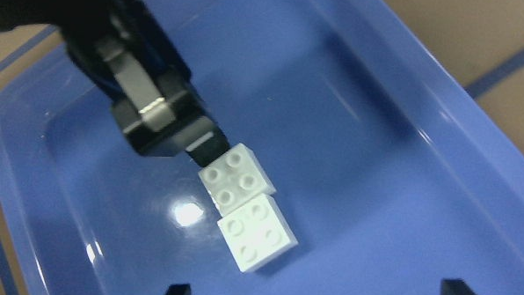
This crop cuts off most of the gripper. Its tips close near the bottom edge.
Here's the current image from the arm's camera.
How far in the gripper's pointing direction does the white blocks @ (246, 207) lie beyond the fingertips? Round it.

Approximately 7 centimeters

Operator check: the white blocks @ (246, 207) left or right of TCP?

Left

